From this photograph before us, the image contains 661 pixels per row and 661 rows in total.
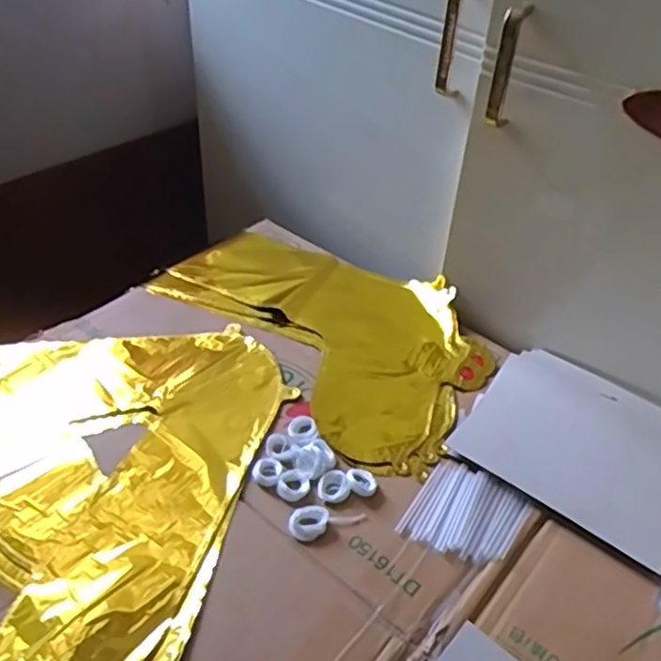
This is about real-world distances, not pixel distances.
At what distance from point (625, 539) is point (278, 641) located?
0.291 metres

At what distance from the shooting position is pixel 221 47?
3.441 feet

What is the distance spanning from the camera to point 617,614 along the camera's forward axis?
51.4cm

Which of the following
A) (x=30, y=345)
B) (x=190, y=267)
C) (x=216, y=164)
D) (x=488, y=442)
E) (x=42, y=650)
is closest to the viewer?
(x=42, y=650)

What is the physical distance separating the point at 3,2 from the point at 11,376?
55.9cm

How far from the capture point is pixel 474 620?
0.503m

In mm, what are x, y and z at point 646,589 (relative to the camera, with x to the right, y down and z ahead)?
(245, 201, 532)

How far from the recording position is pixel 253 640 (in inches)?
18.74

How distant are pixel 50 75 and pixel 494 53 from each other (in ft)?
2.340

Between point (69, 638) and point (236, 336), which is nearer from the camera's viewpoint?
point (69, 638)

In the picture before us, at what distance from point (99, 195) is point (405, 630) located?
977 mm

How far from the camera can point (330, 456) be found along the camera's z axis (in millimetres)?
602

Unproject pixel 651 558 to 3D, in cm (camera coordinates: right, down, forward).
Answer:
(25.4, 18.0, 54.3)

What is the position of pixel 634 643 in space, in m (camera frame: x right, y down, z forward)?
(0.221, 0.228, 0.499)

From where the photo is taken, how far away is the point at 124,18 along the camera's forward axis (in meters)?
1.083

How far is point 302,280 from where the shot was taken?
2.670 feet

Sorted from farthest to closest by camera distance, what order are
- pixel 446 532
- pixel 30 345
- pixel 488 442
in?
pixel 30 345
pixel 488 442
pixel 446 532

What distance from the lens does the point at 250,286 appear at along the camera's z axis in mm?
797

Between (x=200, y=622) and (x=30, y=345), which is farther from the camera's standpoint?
(x=30, y=345)

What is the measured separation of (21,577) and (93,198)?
0.840m

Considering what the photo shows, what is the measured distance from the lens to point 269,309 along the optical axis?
2.513 ft

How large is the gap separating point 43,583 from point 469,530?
1.084 feet

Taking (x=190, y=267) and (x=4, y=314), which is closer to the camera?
(x=190, y=267)
